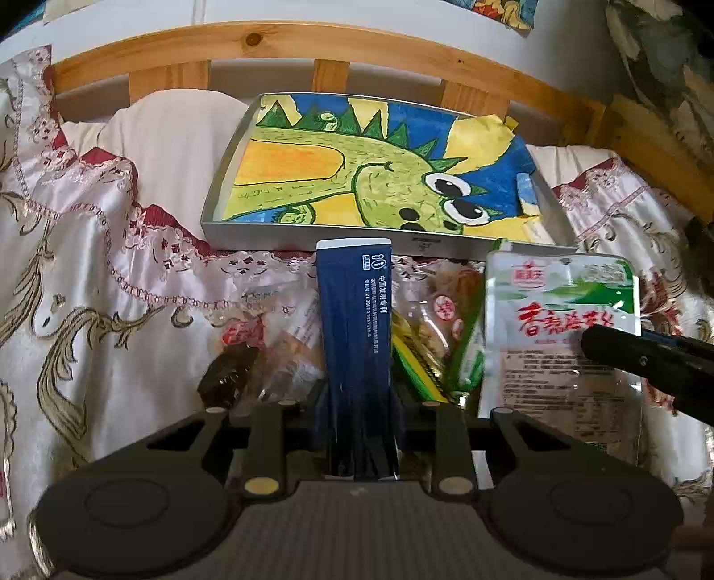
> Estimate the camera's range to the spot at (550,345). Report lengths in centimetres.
15.8
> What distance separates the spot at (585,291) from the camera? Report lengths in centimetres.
15.8
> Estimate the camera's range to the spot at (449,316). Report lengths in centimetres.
19.2
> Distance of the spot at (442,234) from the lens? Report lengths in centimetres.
25.9
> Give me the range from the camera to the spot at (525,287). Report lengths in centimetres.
17.4
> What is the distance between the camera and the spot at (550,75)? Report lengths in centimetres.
42.7
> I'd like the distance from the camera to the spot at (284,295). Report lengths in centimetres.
22.2
